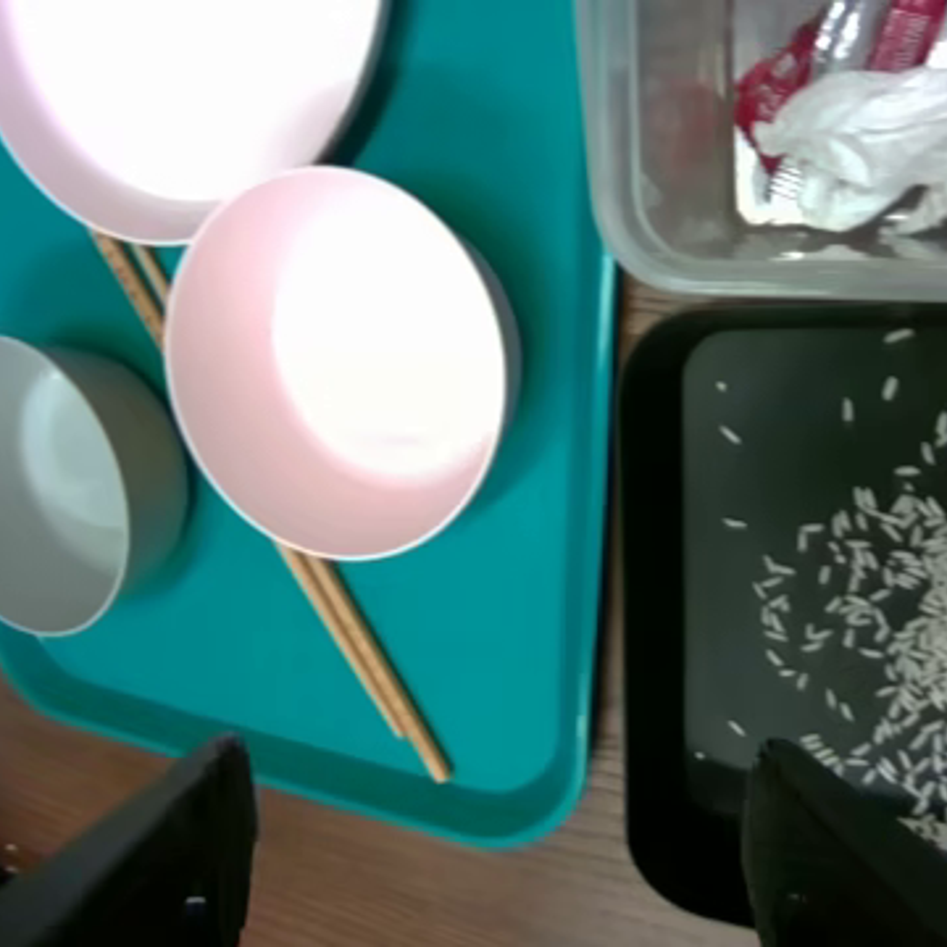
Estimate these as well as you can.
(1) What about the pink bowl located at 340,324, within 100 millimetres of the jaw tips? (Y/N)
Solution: N
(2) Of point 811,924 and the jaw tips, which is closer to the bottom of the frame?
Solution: point 811,924
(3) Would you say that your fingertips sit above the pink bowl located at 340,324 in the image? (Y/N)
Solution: N
